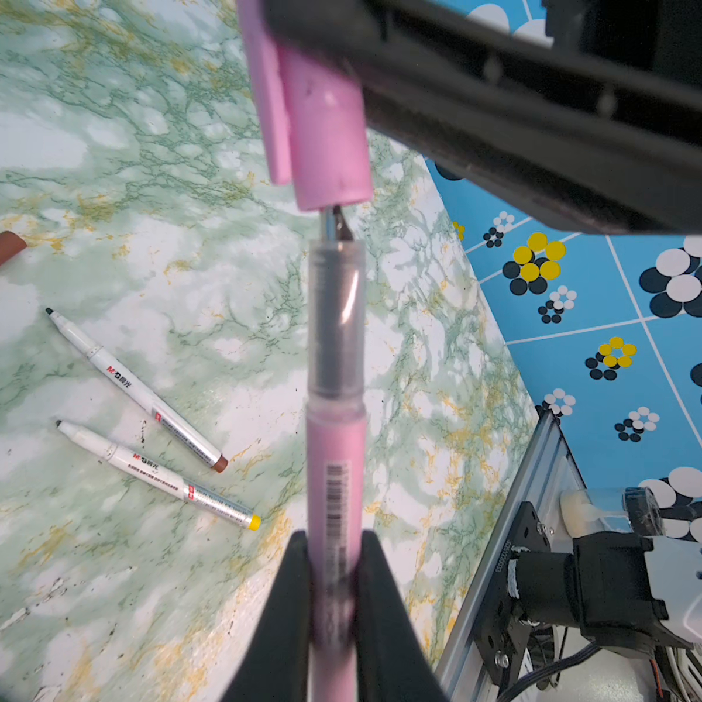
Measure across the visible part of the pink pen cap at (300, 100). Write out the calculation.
Real size ≈ 1.6 cm
Opposite edges: (257, 109), (360, 89)
Size in pixels = sqrt((360 - 257)^2 + (109 - 89)^2) = 105 px
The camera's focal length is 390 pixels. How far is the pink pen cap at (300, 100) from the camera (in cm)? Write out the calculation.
Depth = focal length * real size / size in pixels = 390 * 1.6 / 105 = 5.9 cm
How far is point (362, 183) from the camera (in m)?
0.062
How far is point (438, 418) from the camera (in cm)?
44.4
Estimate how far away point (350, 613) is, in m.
0.081
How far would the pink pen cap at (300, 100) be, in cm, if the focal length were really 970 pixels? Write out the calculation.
Depth = focal length * real size / size in pixels = 970 * 1.6 / 105 = 14.8 cm
